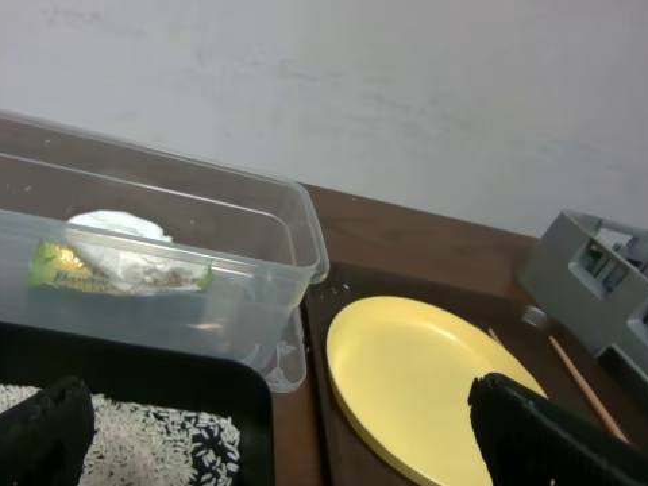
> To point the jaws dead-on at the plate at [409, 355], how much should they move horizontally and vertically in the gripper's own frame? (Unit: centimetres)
right: 11 cm / down: 18 cm
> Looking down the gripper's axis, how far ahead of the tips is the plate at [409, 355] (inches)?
9 in
